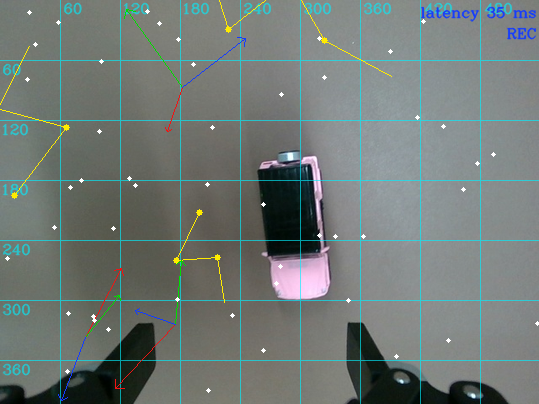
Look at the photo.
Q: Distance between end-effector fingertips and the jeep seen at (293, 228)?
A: Roughly 0.105 metres.
